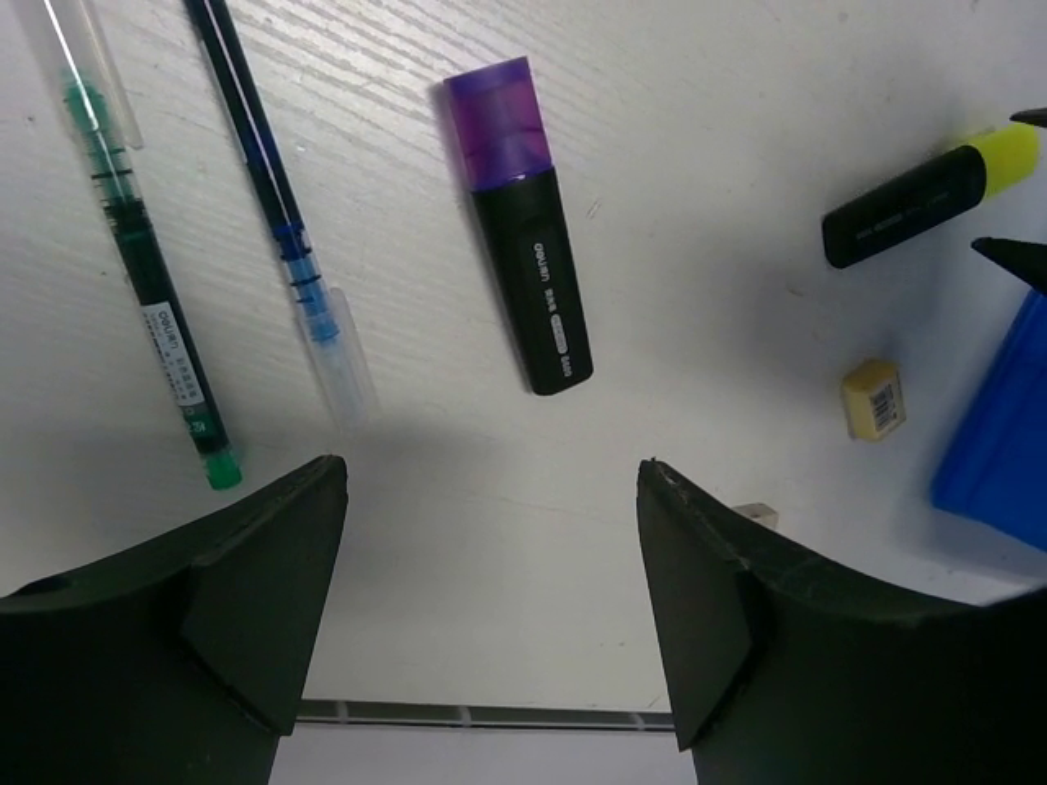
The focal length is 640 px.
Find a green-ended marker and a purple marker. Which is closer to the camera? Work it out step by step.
Green-ended marker: pixel (62, 31), depth ~ 15.2 cm
Purple marker: pixel (511, 172), depth ~ 19.1 cm
Compare the depths: 15.2 < 19.1
Closer to the camera: green-ended marker
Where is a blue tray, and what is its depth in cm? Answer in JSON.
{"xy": [990, 481], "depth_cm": 32.3}
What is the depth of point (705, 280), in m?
0.247
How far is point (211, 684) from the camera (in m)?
0.086
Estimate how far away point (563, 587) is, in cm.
26.8
